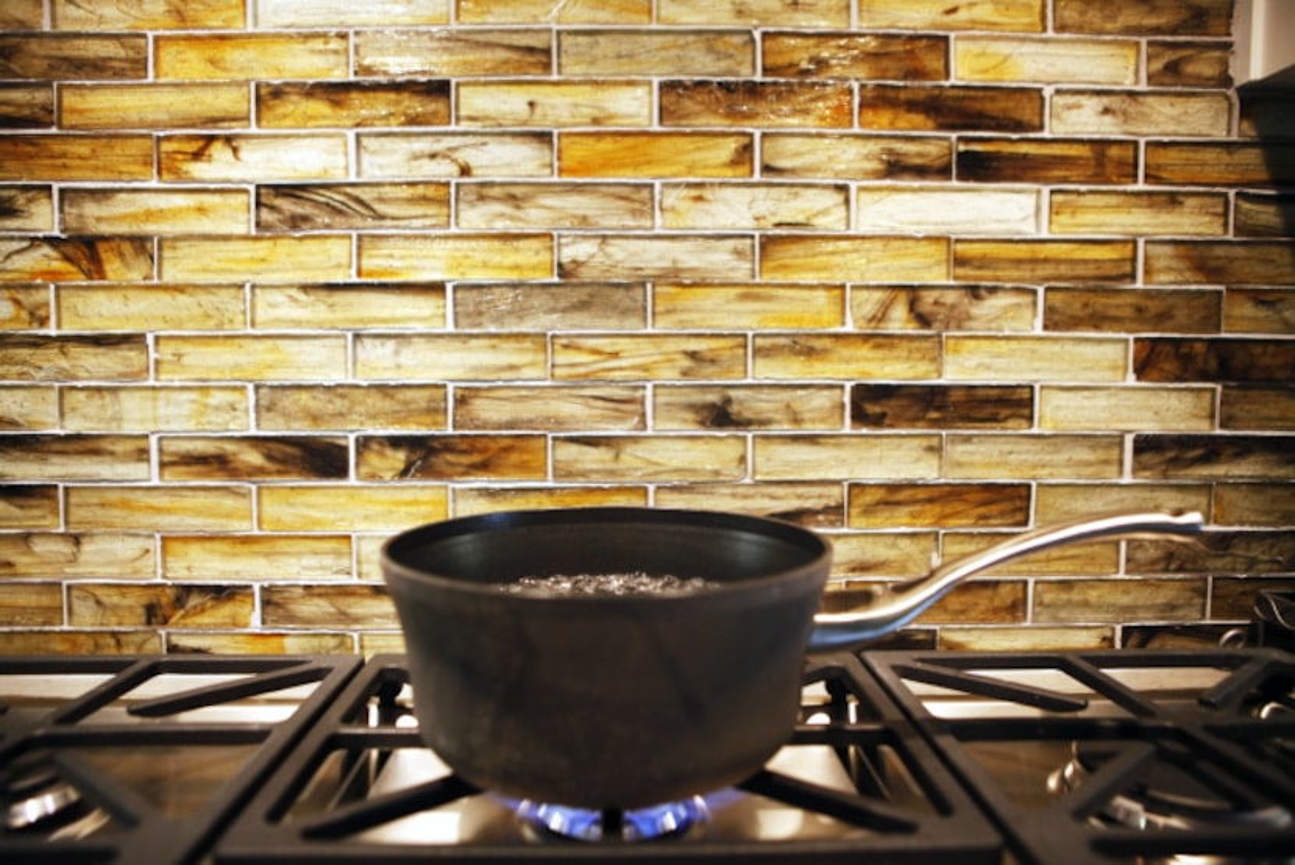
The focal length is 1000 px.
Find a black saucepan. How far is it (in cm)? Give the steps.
Position in the image: (637, 651)
Edge pixels: (412, 676), (1199, 526)
Apparent size = √((1199 - 412)² + (676 - 526)²) = 801 px
Physical size ≈ 35.3 cm
Distance = focal length × physical size / apparent size = 1000 × 35.3 / 801 = 44.1 cm
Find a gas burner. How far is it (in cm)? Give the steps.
Position in the image: (615, 822)
Edge pixels: (523, 822), (706, 818)
Apparent size = √((706 - 523)² + (822 - 818)²) = 183 px
Physical size ≈ 9.1 cm
Distance = focal length × physical size / apparent size = 1000 × 9.1 / 183 = 49.7 cm
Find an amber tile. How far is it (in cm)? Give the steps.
Position in the image: (554, 205)
Edge pixels: (456, 205), (654, 206)
Apparent size = √((654 - 456)² + (206 - 205)²) = 198 px
Physical size ≈ 14.1 cm
Distance = focal length × physical size / apparent size = 1000 × 14.1 / 198 = 71.2 cm
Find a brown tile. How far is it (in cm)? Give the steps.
Position in the image: (453, 52)
Edge pixels: (356, 53), (553, 52)
Apparent size = √((553 - 356)² + (53 - 52)²) = 197 px
Physical size ≈ 13.9 cm
Distance = focal length × physical size / apparent size = 1000 × 13.9 / 197 = 70.6 cm
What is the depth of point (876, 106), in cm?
71.7
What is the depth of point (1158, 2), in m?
0.72
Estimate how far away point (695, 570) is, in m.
0.59
